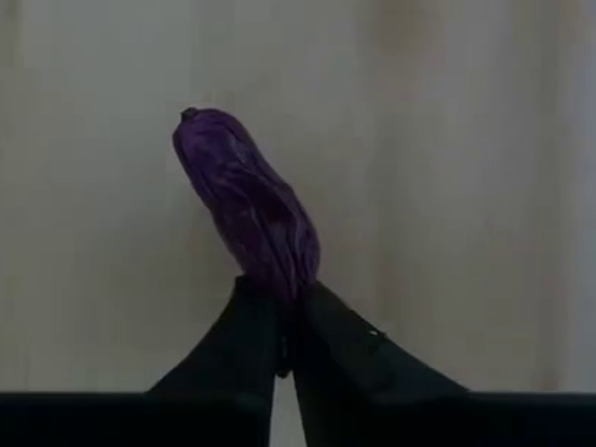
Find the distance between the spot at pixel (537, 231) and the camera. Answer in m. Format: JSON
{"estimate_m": 0.127}
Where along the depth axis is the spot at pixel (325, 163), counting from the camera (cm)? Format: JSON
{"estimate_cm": 12.3}
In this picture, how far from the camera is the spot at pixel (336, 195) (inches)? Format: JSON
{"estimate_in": 4.9}
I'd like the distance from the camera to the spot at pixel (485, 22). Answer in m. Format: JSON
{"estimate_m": 0.123}
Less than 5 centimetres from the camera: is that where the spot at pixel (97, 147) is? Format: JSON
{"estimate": false}
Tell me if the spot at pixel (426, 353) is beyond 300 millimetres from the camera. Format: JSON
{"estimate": false}
